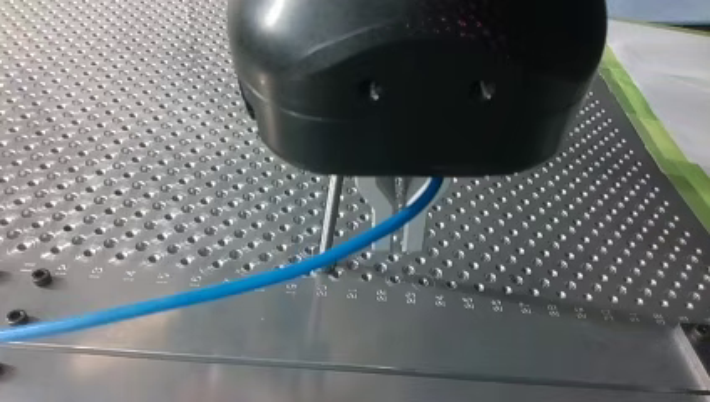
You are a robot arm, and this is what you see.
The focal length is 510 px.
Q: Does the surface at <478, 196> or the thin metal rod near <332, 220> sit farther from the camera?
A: The surface at <478, 196>.
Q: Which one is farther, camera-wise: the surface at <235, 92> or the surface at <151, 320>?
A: The surface at <235, 92> is further.
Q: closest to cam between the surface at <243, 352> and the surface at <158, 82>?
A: Pretty sure it's the surface at <243, 352>.
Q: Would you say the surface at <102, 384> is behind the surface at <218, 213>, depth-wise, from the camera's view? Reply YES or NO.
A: NO
